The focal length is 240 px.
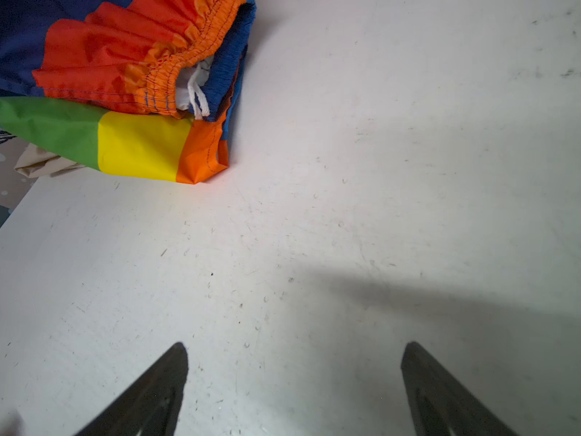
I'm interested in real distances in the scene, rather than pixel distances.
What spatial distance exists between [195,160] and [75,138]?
4.94 inches

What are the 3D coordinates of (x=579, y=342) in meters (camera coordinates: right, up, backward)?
(0.124, -0.050, -0.102)

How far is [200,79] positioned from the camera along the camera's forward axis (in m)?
0.277

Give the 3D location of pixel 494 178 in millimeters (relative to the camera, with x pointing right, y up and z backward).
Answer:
(122, 22, -143)

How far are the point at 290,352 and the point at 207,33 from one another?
12.54 inches

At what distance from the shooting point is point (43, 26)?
0.248m

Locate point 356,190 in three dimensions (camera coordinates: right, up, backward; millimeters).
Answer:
(49, 19, -178)

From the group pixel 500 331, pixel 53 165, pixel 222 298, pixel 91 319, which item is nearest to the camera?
pixel 500 331

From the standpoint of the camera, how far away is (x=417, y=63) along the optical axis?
0.206 meters

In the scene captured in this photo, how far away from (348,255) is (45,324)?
323 millimetres

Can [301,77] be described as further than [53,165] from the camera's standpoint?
No

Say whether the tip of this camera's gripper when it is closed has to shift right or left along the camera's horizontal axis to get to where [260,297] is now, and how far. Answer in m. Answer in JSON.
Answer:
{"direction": "left", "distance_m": 0.022}

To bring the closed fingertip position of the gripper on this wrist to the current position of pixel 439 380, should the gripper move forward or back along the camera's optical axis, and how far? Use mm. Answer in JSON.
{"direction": "back", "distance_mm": 23}

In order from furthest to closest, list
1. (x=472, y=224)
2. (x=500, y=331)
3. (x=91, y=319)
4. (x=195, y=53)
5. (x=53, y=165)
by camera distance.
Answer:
(x=53, y=165) → (x=195, y=53) → (x=91, y=319) → (x=472, y=224) → (x=500, y=331)

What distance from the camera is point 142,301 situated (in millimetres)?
220

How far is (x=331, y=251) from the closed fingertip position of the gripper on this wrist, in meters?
0.081

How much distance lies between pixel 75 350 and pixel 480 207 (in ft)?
1.115

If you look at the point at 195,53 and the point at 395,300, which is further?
the point at 195,53

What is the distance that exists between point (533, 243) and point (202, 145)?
0.263 m

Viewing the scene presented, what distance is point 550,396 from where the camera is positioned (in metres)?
0.099

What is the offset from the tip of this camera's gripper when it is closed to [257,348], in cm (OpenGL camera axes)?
(-2.2, -3.0, -6.4)

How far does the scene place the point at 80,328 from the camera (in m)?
0.239

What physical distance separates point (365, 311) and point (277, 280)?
6.2cm

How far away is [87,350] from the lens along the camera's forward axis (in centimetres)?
22.3

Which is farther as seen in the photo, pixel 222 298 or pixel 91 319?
pixel 91 319

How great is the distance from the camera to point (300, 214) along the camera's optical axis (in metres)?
0.189

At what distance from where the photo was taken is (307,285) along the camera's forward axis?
0.163 metres
